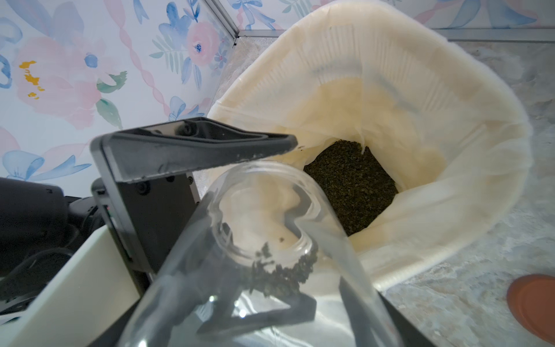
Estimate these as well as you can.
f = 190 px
* **distance to point (346, 39) minus distance to point (429, 32):** 73 mm
* **closer to viewer point (198, 164) vs point (319, 179):** point (198, 164)
* **spatial distance point (163, 129) to point (319, 179):** 394 mm
* **foreground pick, point (76, 62) vs point (373, 85):** point (373, 85)
* **point (163, 129) z-depth:** 93 mm
